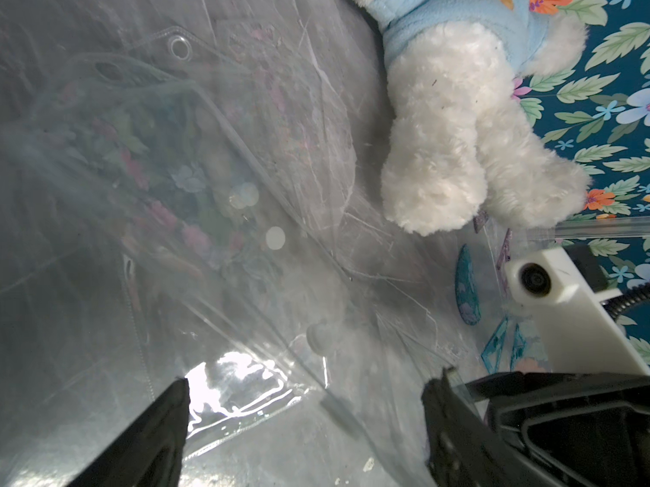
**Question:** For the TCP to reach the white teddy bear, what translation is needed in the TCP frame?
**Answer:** Right: 11.6cm, up: 11.5cm, forward: 18.2cm.

